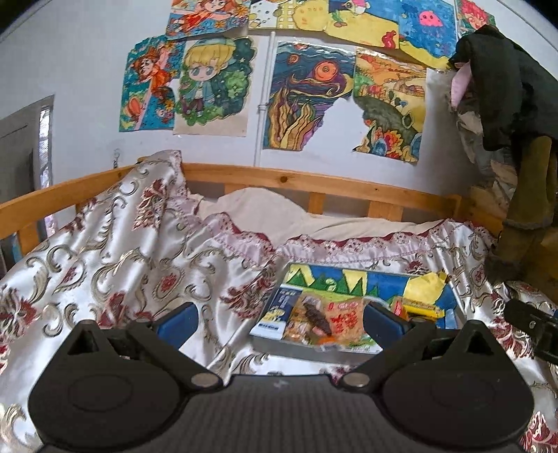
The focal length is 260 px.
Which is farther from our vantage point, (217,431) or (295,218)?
(295,218)

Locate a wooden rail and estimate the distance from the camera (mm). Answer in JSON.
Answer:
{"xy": [314, 185], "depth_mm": 757}

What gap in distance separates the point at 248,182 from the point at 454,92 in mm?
666

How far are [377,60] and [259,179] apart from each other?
0.568 meters

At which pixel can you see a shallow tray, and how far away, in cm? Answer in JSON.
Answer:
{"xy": [352, 275], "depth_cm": 54.5}

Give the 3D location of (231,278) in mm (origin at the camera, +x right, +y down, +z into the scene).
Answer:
(-104, 76, 533)

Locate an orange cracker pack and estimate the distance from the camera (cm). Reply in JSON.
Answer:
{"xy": [344, 321], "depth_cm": 38.7}

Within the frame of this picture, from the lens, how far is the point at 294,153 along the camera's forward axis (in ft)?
2.574

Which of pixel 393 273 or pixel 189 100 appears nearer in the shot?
pixel 393 273

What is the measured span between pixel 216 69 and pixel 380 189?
66.0 cm

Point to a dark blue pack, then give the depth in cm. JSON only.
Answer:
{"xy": [275, 314], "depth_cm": 38.8}

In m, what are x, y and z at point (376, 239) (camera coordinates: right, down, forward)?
(0.260, -0.008, 0.674)

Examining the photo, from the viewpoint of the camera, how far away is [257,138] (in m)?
0.774

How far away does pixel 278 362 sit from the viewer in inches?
13.08

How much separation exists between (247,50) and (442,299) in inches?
34.98

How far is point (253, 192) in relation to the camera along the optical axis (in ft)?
2.395

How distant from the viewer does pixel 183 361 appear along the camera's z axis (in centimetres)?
6.7

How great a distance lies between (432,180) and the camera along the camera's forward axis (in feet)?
2.549

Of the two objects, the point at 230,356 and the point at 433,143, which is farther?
the point at 433,143

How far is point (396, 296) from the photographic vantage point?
49.1 centimetres

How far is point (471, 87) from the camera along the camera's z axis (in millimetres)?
452
